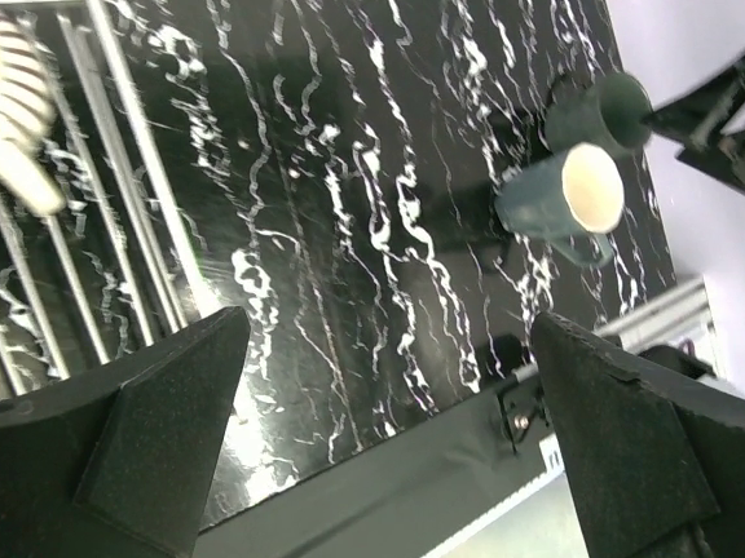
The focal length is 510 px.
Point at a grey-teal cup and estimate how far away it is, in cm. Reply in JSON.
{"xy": [565, 198], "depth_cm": 45.1}
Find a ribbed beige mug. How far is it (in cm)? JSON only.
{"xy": [16, 105], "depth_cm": 26.1}
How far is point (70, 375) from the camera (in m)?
0.36
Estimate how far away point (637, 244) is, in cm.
67.1
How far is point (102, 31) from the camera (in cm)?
29.7
